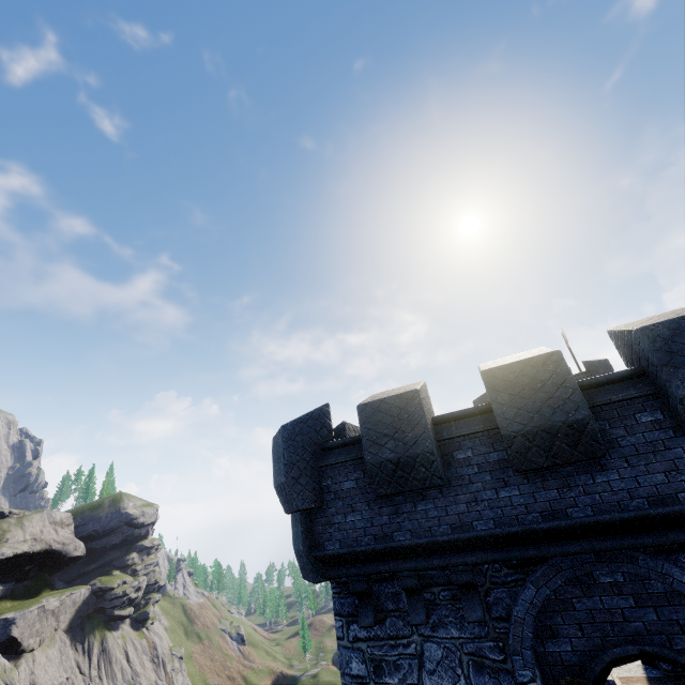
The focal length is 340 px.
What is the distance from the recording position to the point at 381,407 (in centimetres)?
696

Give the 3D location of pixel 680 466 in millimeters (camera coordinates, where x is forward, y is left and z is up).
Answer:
(5172, -5099, -1867)

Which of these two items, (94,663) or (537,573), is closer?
(537,573)

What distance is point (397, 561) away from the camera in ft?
21.1

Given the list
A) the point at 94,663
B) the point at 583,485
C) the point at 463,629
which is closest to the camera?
the point at 583,485

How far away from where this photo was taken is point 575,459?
5508 mm

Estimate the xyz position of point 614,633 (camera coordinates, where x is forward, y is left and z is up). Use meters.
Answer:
(5.88, -4.67, -4.98)

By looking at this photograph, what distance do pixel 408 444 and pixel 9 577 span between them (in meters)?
78.3

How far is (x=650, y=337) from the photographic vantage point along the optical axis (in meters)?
5.48

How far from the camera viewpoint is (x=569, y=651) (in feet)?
19.8

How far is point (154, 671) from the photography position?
65438 mm

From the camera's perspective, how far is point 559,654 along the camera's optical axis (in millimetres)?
6070

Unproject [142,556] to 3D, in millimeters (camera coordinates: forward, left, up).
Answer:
(75125, 43784, -46836)

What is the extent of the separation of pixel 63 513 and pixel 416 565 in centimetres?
8125

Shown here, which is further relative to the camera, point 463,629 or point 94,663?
point 94,663

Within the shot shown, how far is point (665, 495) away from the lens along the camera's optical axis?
513cm

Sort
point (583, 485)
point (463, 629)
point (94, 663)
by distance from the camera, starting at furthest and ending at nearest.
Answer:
point (94, 663) → point (463, 629) → point (583, 485)

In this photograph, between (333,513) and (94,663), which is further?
(94,663)

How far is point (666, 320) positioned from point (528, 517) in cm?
389

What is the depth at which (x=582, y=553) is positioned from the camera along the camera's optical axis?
17.6 ft

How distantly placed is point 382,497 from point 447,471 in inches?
55.2

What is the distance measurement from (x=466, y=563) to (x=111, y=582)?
3312 inches

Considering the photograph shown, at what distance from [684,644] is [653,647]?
1.49 ft
